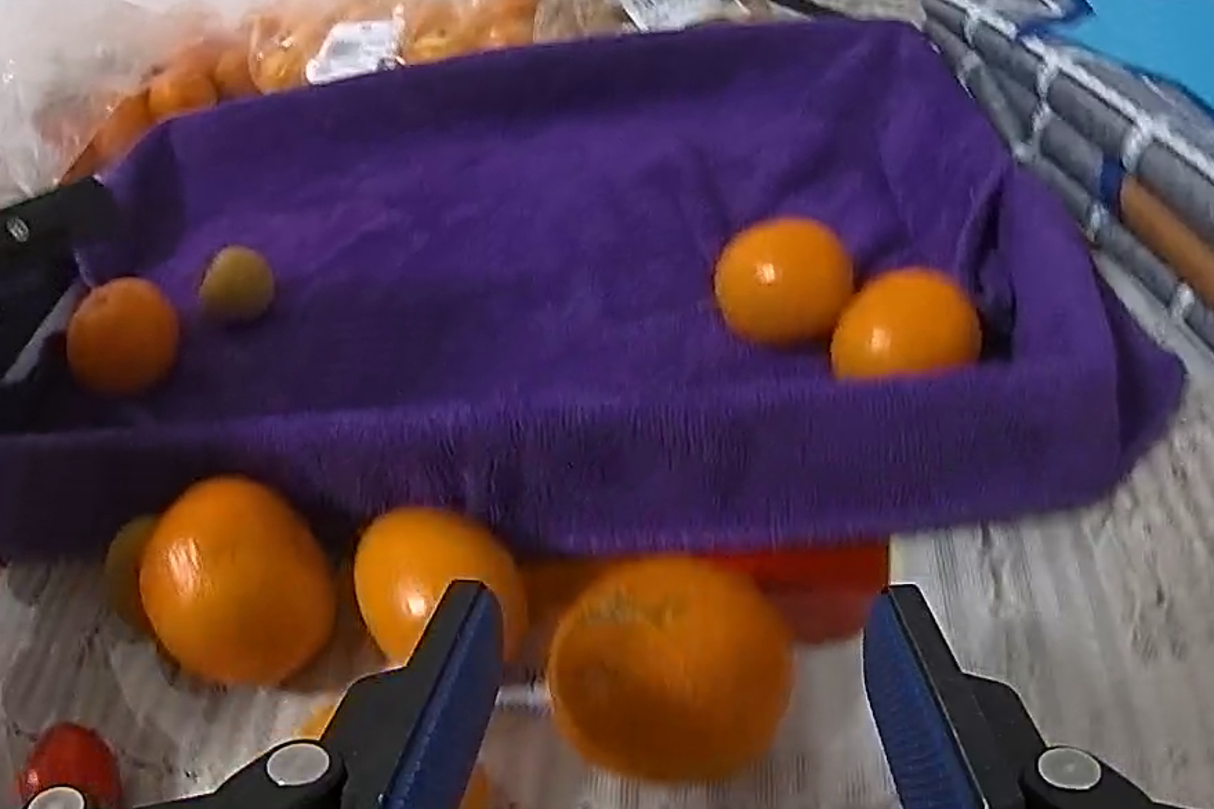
Would a gripper moving from the loose orange at <667, 667> to the small red fruit at <68, 759> need to go leftward in the frame?
Answer: yes
If the image were flipped left-to-right, on which side of the small red fruit at <68, 759> would the loose orange at <667, 667> be, left or right?
Answer: left
To hold on to the small brownish-green fruit at <236, 282> for as long as possible while panning, which way should the camera go, left or right?
Answer: left
If two balls were rolled at equal speed straight from the camera, one to the small brownish-green fruit at <236, 282> and one to the small red fruit at <68, 759>, which object would be hit later, the small brownish-green fruit at <236, 282> or the small red fruit at <68, 759>?
Answer: the small brownish-green fruit
Moving your eyes downward from the top of the picture, which do you hit first: the small brownish-green fruit at <236, 282> or the loose orange at <667, 667>?
Answer: the small brownish-green fruit
